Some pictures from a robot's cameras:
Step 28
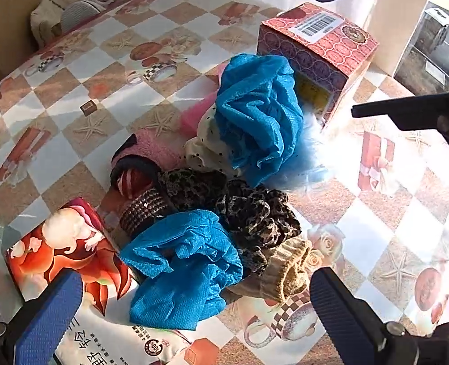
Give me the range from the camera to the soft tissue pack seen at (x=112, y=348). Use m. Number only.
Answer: 0.154
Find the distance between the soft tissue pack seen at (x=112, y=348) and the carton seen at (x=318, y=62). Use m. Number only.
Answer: 0.246
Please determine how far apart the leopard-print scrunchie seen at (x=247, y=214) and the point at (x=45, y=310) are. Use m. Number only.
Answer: 0.156
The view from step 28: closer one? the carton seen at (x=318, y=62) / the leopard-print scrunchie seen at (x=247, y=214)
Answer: carton
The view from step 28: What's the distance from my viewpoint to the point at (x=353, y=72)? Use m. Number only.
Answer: 0.167
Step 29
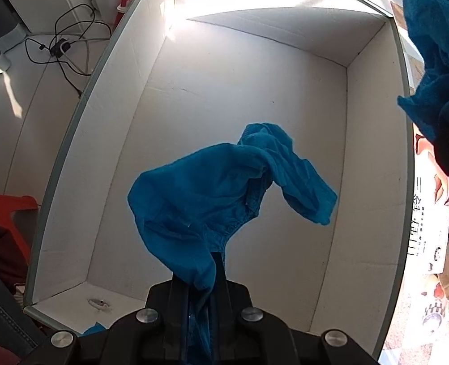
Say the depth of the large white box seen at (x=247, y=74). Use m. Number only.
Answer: 0.252
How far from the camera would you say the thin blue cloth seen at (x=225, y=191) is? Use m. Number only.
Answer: 0.102
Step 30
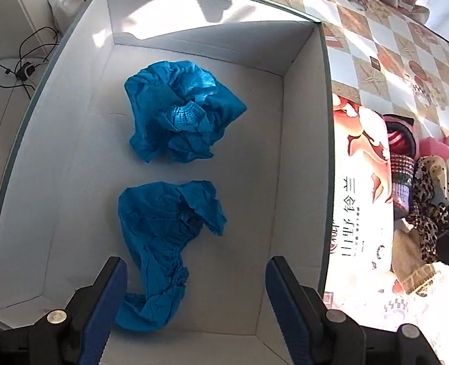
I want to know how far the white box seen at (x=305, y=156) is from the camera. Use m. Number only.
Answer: 0.213
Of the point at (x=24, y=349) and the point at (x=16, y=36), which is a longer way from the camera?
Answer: point at (x=16, y=36)
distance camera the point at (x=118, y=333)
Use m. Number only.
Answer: 0.174
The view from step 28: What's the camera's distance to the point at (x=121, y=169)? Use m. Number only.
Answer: 0.252
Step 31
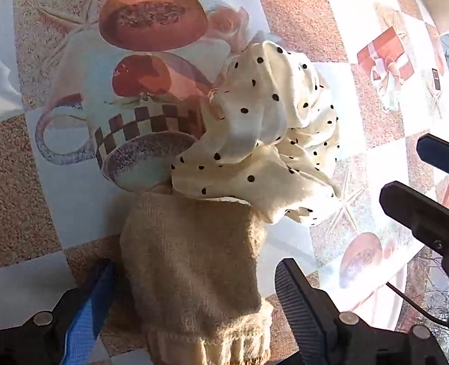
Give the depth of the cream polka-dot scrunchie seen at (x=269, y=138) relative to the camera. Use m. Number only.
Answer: 0.096
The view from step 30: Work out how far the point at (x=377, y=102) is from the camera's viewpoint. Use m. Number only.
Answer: 0.331
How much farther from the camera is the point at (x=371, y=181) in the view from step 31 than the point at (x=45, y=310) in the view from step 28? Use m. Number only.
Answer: 0.114
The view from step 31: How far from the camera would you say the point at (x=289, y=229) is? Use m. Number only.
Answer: 0.152
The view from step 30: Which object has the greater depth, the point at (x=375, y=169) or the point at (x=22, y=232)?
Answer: point at (x=375, y=169)
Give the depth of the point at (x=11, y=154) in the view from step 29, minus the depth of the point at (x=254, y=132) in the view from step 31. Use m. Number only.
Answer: 0.632
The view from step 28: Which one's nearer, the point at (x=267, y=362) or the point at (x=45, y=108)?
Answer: point at (x=267, y=362)
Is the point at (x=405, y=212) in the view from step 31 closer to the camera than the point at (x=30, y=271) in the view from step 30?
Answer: yes
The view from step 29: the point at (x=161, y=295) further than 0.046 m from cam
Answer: yes
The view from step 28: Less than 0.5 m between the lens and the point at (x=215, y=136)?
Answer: yes
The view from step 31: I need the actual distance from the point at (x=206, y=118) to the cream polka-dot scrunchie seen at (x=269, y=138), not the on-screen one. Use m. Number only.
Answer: 0.039
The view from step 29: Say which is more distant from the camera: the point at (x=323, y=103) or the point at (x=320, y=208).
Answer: point at (x=323, y=103)
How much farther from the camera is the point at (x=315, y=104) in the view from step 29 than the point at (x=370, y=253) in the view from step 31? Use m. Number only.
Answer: 0.070
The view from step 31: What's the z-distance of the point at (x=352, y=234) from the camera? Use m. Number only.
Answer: 0.175
